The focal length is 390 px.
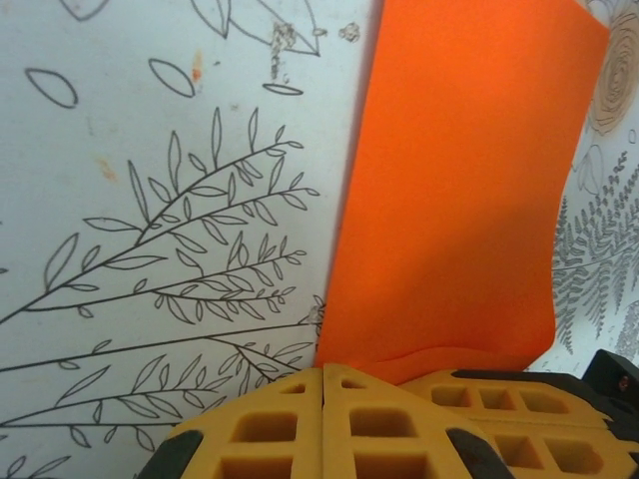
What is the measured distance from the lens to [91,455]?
0.229 ft

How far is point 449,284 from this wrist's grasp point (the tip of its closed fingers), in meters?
0.047

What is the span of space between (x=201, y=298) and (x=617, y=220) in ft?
0.621

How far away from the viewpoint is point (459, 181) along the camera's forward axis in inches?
4.00

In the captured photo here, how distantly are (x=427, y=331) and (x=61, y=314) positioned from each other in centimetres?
9.1

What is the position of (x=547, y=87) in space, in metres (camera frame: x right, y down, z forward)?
(0.067, -0.044, 0.112)

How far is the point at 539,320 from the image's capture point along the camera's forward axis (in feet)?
0.485

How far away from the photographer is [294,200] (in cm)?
7.7

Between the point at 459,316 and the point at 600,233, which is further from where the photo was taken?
the point at 600,233

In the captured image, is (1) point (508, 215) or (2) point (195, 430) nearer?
(2) point (195, 430)

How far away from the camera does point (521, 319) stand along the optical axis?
0.142 m

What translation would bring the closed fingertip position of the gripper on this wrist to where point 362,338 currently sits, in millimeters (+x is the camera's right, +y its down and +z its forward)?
(10, -10, 5)

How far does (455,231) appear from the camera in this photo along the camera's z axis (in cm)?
10.7

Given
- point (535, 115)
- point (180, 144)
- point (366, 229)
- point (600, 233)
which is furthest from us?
point (600, 233)

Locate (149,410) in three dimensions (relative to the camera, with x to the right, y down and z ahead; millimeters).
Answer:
(-31, 32, 73)

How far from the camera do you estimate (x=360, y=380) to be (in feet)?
0.268

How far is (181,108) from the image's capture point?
0.200 feet

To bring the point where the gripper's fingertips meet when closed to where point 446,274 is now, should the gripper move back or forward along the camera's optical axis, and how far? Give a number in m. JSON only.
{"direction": "forward", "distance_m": 0.018}

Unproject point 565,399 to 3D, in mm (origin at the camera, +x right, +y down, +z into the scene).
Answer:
(67, 43, 105)

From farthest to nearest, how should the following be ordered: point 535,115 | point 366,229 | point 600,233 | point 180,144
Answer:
point 600,233, point 535,115, point 366,229, point 180,144

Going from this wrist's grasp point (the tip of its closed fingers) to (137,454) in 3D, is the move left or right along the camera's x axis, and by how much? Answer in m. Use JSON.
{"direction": "left", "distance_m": 0.036}

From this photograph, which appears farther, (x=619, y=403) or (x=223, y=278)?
(x=619, y=403)

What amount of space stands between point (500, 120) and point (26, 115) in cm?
10.3

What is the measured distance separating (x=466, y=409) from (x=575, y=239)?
9.7 centimetres

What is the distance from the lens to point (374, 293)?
96 millimetres

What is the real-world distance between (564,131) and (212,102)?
0.115 m

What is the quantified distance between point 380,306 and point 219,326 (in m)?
0.042
